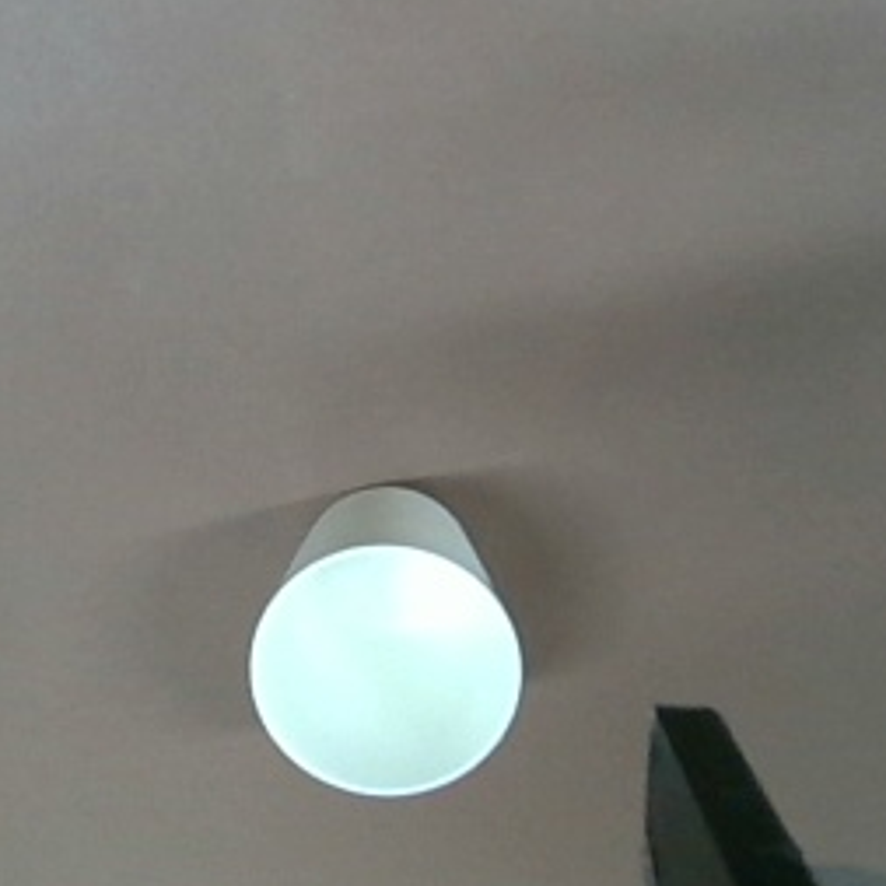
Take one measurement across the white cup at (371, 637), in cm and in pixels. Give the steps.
True span ≈ 7.5 cm
Opposite edges: (282, 585), (510, 717)
Apparent span = √((510 − 282)² + (717 − 585)²) = 263 px
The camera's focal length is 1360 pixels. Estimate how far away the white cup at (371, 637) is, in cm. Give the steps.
Distance from the camera = focal length × true span ÷ apparent span = 1360 × 7.5 ÷ 263 = 38.8 cm
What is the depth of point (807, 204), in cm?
44.0
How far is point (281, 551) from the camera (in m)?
0.469
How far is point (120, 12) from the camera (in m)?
0.440
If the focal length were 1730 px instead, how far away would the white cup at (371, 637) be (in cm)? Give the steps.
Distance from the camera = focal length × true span ÷ apparent span = 1730 × 7.5 ÷ 263 = 49.3 cm
